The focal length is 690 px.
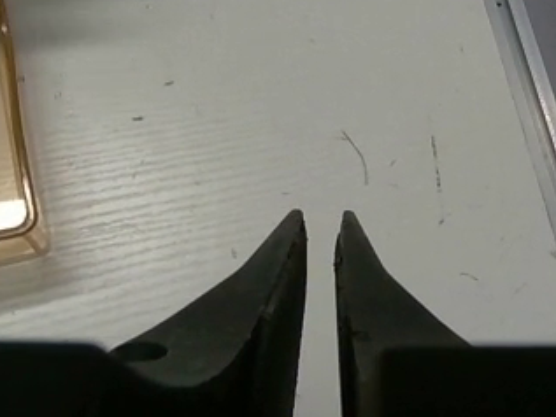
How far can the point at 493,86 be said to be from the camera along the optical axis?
1.140 feet

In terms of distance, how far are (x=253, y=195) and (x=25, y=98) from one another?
106mm

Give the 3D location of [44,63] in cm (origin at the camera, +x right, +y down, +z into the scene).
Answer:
(-10.2, -6.4, 30.9)

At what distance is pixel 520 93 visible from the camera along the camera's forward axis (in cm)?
35.2

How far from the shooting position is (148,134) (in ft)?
1.019

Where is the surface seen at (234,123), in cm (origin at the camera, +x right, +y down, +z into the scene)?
(-2.0, -4.0, 31.9)

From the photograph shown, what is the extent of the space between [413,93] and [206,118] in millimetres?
104

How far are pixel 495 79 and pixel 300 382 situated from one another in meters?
0.182

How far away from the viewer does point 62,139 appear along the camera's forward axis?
11.94 inches

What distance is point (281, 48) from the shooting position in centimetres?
33.1

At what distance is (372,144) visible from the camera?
0.328 meters

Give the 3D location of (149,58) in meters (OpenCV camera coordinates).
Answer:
(-0.058, -0.069, 0.318)

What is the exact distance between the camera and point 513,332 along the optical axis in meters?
0.321

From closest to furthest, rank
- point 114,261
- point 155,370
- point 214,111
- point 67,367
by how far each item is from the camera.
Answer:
point 67,367 → point 155,370 → point 114,261 → point 214,111

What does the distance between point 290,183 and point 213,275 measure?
5.4 cm

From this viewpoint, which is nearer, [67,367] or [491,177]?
[67,367]

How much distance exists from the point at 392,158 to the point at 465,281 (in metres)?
0.068

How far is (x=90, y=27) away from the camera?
1.036 ft

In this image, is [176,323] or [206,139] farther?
[206,139]

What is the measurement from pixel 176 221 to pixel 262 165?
0.046 metres

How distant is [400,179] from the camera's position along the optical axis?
0.327m

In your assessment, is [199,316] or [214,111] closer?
[199,316]

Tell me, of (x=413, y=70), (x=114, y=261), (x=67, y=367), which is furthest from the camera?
(x=413, y=70)
